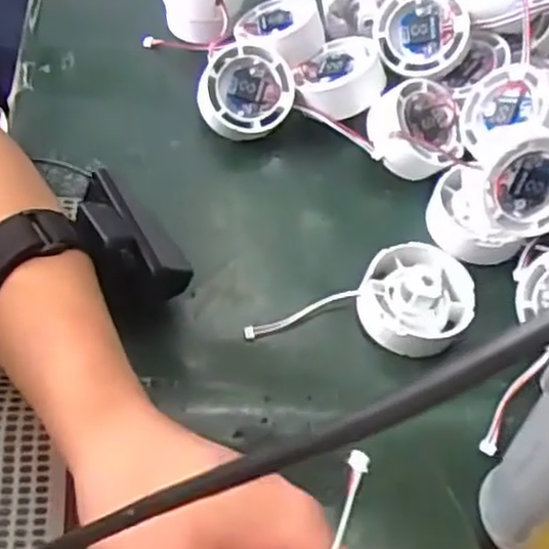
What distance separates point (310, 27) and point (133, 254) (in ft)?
0.657

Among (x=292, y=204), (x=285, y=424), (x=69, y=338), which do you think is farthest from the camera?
(x=292, y=204)

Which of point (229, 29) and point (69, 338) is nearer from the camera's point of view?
point (69, 338)

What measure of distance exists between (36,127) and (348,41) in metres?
0.200

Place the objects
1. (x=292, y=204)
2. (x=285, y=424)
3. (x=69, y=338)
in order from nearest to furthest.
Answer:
(x=69, y=338)
(x=285, y=424)
(x=292, y=204)

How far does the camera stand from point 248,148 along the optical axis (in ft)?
1.452

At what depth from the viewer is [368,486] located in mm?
344

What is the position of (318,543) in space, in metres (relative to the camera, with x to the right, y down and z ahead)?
(0.013, 0.086, 0.248)

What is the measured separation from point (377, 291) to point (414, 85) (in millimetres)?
126

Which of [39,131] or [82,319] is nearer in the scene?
[82,319]

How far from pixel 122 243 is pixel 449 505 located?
0.625 feet

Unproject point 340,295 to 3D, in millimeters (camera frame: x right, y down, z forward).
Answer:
(34, 10, 392)

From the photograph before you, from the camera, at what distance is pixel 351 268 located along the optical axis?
1.298 feet

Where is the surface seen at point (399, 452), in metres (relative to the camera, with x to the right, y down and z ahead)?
(0.057, 0.082, 0.358)

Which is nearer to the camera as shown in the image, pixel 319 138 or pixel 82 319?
pixel 82 319

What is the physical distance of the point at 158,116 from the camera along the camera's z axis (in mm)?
445

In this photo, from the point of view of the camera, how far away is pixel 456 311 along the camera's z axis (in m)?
0.384

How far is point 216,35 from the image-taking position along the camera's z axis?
0.472 meters

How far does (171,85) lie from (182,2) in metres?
0.053

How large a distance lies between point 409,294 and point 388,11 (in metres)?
0.176

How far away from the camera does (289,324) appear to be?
1.282 feet

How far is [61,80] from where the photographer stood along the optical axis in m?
0.455

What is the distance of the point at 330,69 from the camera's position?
445 millimetres
